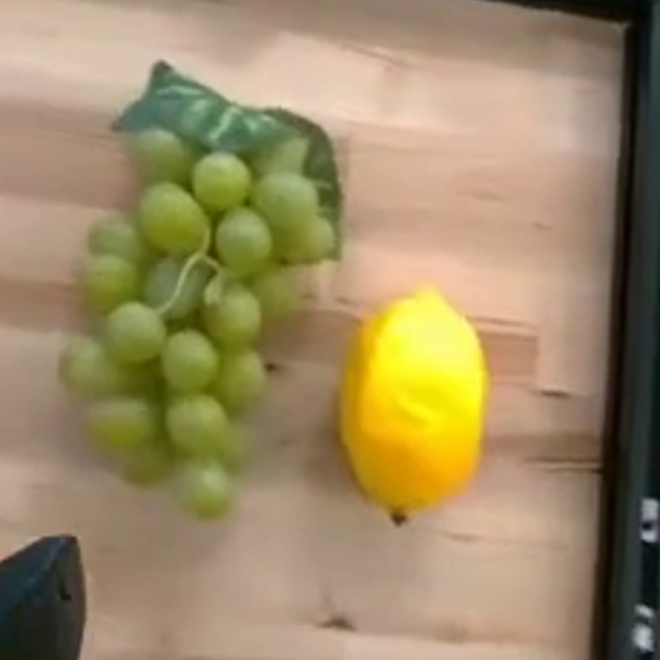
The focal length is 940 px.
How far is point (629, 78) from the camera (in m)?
0.346
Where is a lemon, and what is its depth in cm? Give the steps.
Location: (414, 403)
Opposite edges: (414, 294), (414, 515)
Apparent size = 515 - 294 = 221 px
True size ~ 6.9 cm
Depth = focal length * true size / apparent size = 940 * 6.9 / 221 = 29.3 cm
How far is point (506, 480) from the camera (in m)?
0.329
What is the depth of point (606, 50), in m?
0.348
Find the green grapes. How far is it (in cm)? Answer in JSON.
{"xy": [193, 311], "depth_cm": 27.7}
